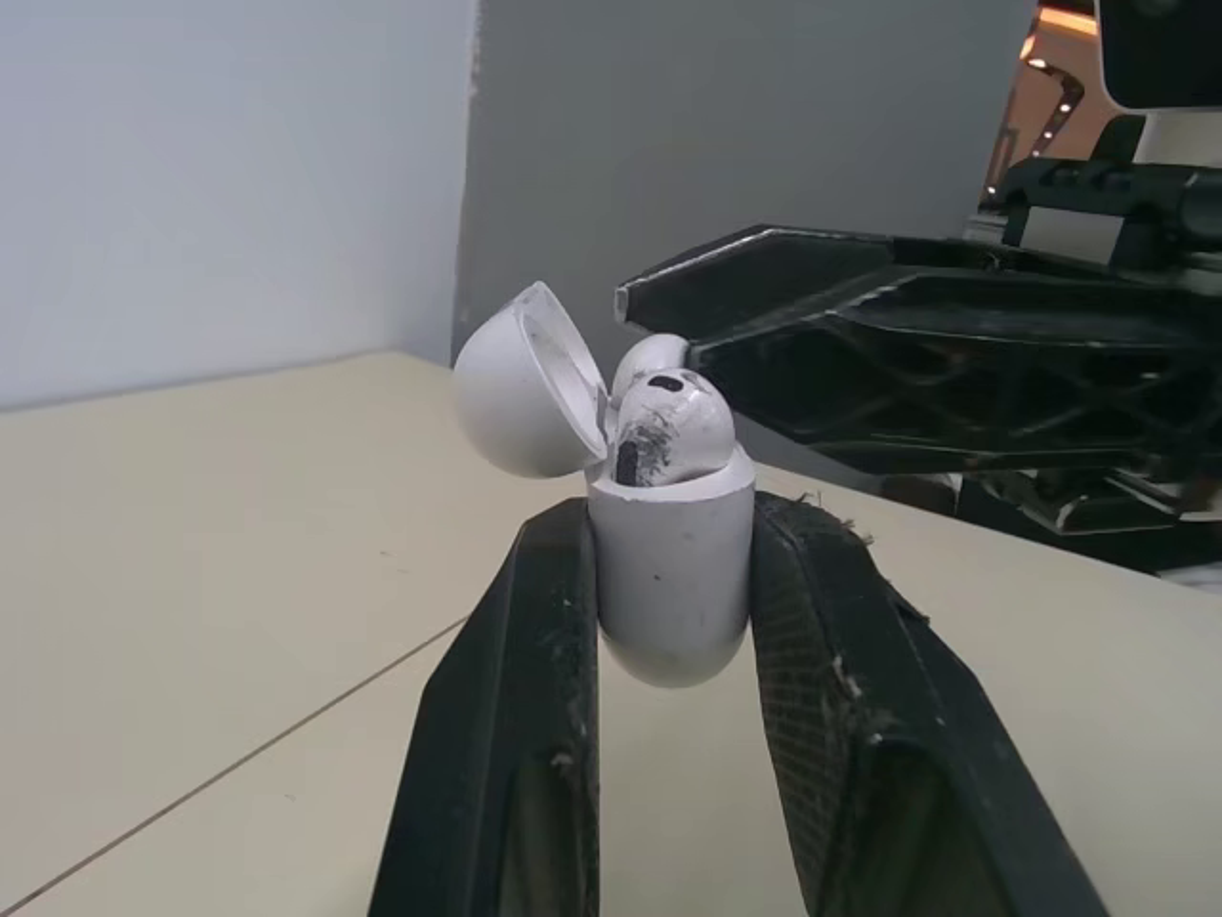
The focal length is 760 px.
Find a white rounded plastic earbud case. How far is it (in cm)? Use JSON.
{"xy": [673, 516], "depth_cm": 7.9}
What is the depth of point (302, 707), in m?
0.289
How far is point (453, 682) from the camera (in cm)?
6.4
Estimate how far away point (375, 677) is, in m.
0.313
